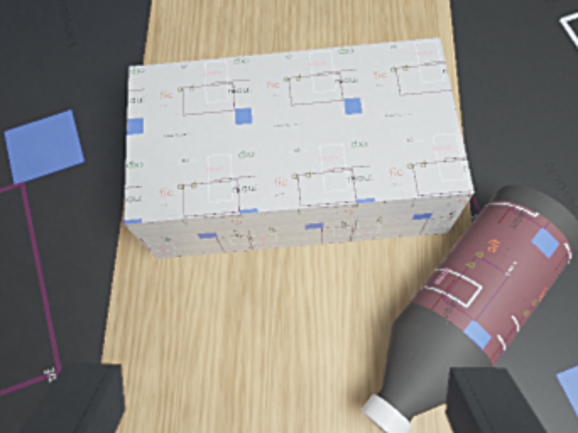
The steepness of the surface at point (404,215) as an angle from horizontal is 90 degrees.
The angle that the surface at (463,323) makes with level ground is 1 degree.
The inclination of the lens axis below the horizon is 69 degrees.
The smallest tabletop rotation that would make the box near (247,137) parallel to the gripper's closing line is 5 degrees.
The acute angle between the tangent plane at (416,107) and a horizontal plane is 0 degrees.
